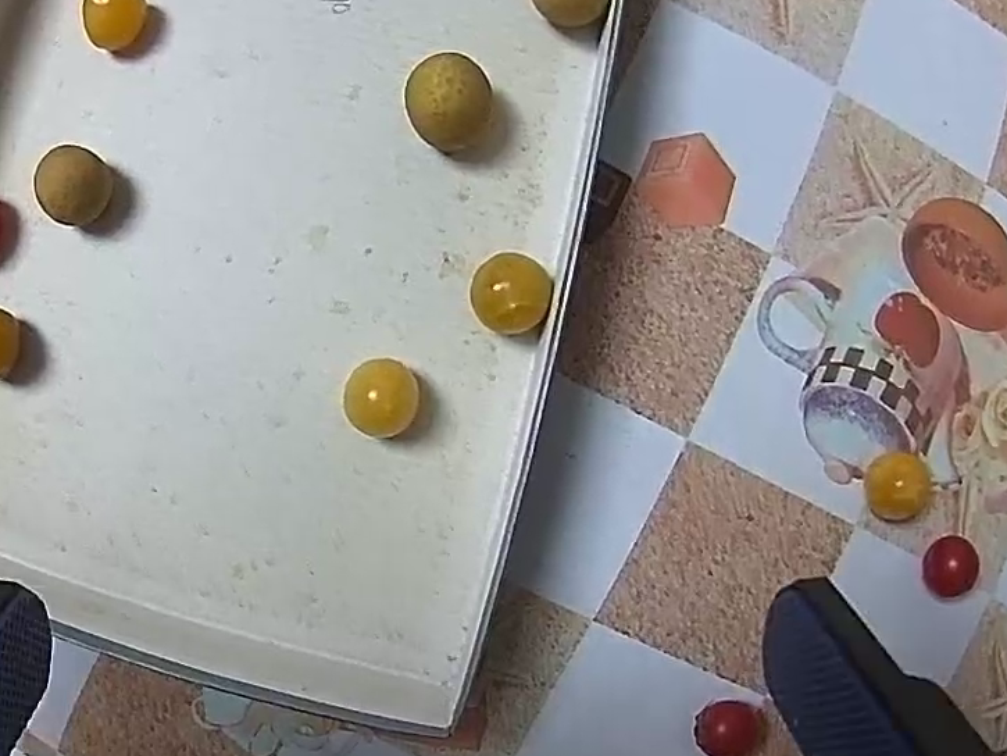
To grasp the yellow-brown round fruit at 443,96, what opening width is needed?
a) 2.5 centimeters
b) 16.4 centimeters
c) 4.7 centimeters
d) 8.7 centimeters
a

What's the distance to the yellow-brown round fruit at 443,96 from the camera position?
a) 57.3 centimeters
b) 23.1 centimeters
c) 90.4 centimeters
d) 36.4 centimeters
b

